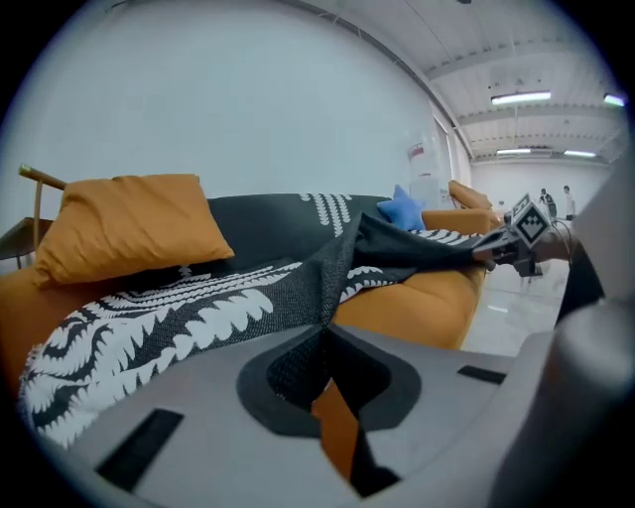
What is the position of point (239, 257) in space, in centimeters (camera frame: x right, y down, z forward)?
(-29.2, 2.2, 50.7)

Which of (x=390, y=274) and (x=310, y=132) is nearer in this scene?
(x=390, y=274)

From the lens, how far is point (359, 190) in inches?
35.58

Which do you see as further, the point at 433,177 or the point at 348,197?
the point at 433,177

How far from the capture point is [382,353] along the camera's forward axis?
65 millimetres

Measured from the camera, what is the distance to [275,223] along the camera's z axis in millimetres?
583

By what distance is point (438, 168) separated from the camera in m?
1.04

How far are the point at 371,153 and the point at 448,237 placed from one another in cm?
75.7

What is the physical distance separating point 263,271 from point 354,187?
753mm

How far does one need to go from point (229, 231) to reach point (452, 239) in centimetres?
98.0

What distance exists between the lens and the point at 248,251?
0.53 metres

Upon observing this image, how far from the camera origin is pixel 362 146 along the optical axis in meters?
0.88

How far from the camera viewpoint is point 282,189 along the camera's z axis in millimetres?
662

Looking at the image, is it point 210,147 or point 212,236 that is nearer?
point 212,236

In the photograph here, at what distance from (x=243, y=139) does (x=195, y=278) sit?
610mm

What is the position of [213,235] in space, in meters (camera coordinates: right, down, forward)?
(-0.307, -0.046, 0.381)

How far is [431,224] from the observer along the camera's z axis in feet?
2.70
